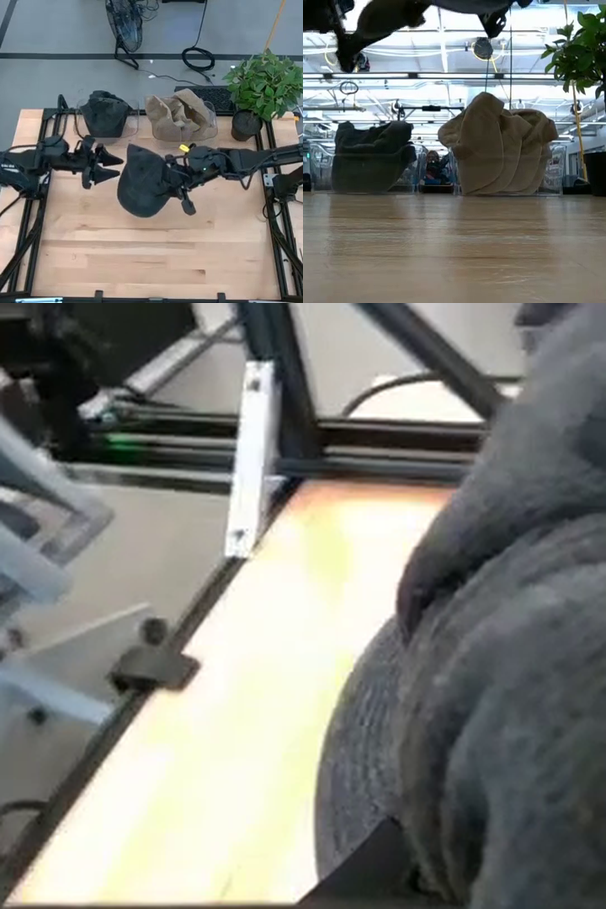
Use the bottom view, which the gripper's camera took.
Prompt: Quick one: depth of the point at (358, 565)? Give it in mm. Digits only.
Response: 550

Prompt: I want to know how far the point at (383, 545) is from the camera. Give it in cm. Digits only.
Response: 55.9

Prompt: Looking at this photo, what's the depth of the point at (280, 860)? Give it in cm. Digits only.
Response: 38.4

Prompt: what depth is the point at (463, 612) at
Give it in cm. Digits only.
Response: 7.1

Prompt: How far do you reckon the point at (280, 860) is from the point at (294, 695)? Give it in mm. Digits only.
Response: 115

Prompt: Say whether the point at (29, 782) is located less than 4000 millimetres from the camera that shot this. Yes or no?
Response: Yes

